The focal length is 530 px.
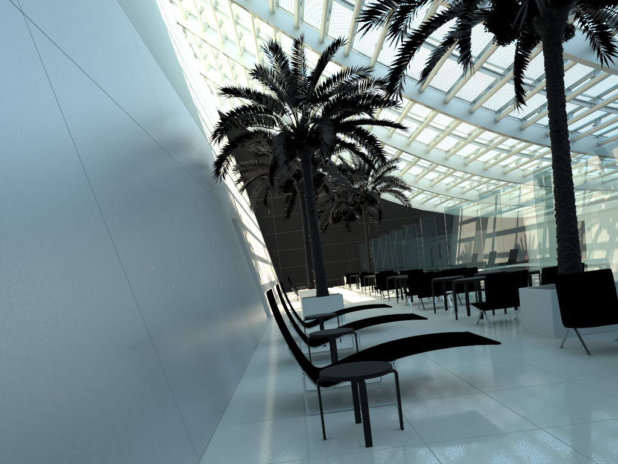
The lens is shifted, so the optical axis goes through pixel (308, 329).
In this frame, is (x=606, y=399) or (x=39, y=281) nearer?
(x=39, y=281)

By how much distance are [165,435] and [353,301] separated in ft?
53.9

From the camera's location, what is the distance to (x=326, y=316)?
8.88m

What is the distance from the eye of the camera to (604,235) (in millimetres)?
8522

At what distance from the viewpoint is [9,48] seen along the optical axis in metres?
3.06

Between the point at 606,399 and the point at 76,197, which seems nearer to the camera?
the point at 76,197

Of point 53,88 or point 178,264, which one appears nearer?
point 53,88

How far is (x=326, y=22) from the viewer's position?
16673 millimetres

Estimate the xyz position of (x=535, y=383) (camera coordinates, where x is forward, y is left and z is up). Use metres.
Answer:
(4.89, -2.11, -0.50)

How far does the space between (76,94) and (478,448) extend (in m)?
3.95

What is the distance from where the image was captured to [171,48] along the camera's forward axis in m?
14.9

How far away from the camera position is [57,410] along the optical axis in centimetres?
218

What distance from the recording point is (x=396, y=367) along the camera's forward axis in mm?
6395

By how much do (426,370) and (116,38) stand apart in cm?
566

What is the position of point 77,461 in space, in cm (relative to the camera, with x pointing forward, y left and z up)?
(220, 97, -55)

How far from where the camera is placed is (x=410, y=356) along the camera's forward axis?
6999 millimetres

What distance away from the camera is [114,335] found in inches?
122

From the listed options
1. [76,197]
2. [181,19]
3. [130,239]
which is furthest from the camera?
[181,19]

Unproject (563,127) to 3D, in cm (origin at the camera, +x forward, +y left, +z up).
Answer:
(725, -350, 278)

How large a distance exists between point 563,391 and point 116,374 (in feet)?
12.0

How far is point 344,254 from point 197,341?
33032 mm

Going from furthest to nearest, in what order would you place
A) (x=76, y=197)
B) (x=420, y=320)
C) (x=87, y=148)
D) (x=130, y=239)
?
1. (x=420, y=320)
2. (x=130, y=239)
3. (x=87, y=148)
4. (x=76, y=197)

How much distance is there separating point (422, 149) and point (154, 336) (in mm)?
23220
